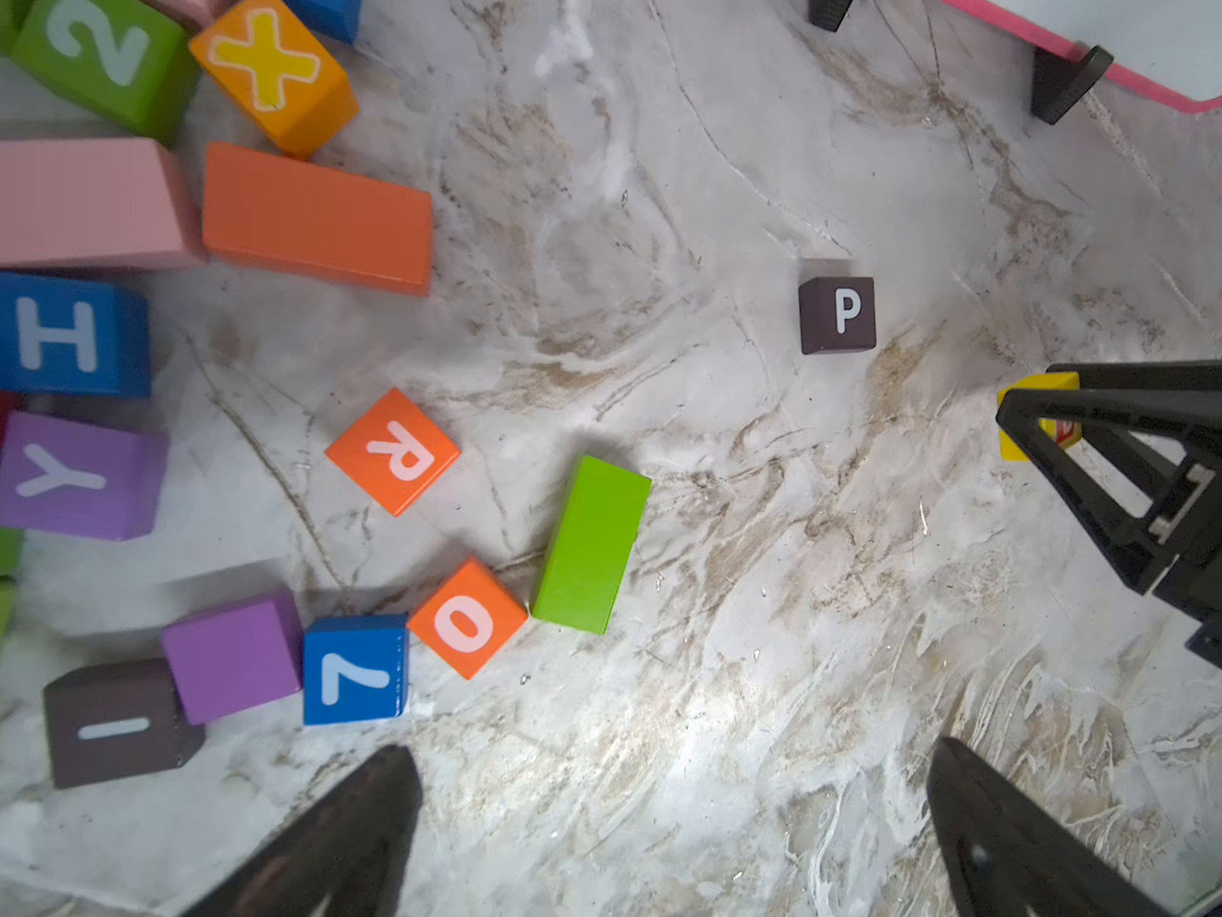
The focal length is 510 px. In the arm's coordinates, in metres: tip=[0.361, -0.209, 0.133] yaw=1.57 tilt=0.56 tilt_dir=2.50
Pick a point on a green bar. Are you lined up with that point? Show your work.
Green bar: pixel (589, 544)
Going straight down, the gripper lands at: (575, 609)
Offset right in the image ~ 0.006 m
Offset up in the image ~ 0.023 m
Image right, in the arm's axes = (cos(yaw), sin(yaw)) = (cos(1.57), sin(1.57)) = (0.001, 1.000)
Image up, in the arm's axes = (-sin(yaw), cos(yaw)) = (-1.000, 0.001)
Move = offset right * image right + offset up * image up = 0.006 * (0.001, 1.000) + 0.023 * (-1.000, 0.001) = (-0.023, 0.006) m
Goal = tip + move = (0.361, -0.209) + (-0.023, 0.006) = (0.338, -0.203) m
Length of the move = sqrt((-0.023)**2 + 0.006**2) = 0.024 m
Lined up (within 0.02 m)? 0.024 >= 0.02, so no
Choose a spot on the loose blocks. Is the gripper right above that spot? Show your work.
Loose blocks: pixel (66, 477)
Going straight down, the gripper lands at: (575, 609)
Offset right in the image ~ -0.141 m
Offset up in the image ~ 0.049 m
Image right, in the arm's axes = (cos(yaw), sin(yaw)) = (cos(1.57), sin(1.57)) = (0.001, 1.000)
Image up, in the arm's axes = (-sin(yaw), cos(yaw)) = (-1.000, 0.001)
Move = offset right * image right + offset up * image up = -0.141 * (0.001, 1.000) + 0.049 * (-1.000, 0.001) = (-0.049, -0.141) m
Goal = tip + move = (0.361, -0.209) + (-0.049, -0.141) = (0.312, -0.350) m
Length of the move = sqrt((-0.049)**2 + (-0.141)**2) = 0.149 m
Lined up (within 0.02 m)? 0.149 >= 0.02, so no
